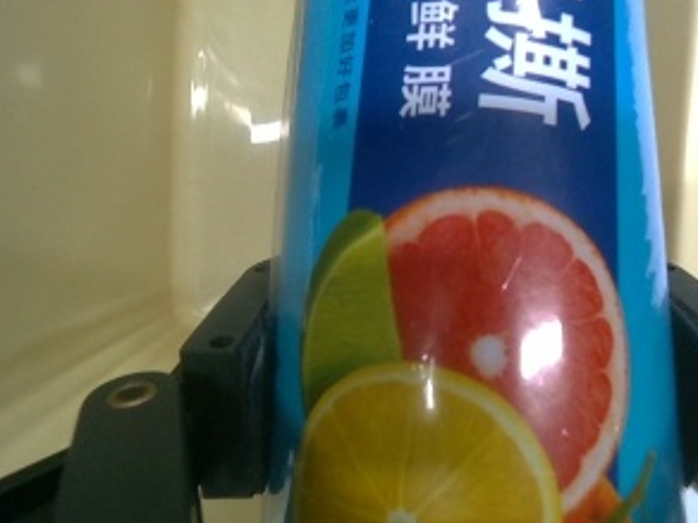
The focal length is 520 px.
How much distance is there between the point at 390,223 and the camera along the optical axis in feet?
0.214

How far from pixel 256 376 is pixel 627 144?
6.1 centimetres

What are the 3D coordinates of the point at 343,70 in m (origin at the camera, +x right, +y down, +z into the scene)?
(-0.001, -0.026, 0.072)

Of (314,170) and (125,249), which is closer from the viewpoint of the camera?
(314,170)

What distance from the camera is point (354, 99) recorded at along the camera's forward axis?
0.230ft

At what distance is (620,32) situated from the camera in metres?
0.068

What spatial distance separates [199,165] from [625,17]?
0.211 metres

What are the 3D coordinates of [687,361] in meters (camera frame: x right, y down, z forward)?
(0.051, 0.015, 0.072)

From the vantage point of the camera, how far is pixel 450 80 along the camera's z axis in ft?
0.216

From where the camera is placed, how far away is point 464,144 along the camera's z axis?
0.064 metres

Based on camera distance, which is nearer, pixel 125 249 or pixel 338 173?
pixel 338 173

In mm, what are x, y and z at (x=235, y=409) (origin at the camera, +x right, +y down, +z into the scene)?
(-15, 21, 74)

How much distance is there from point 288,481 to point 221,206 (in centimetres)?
19.7

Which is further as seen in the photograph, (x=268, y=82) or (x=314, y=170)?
(x=268, y=82)

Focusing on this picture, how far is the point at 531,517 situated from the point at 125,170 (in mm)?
205

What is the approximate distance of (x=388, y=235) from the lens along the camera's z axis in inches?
2.56

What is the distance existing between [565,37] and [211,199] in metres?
0.208

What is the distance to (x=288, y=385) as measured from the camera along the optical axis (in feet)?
0.239

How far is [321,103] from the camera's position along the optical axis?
2.89 inches

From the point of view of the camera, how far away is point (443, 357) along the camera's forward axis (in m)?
0.061
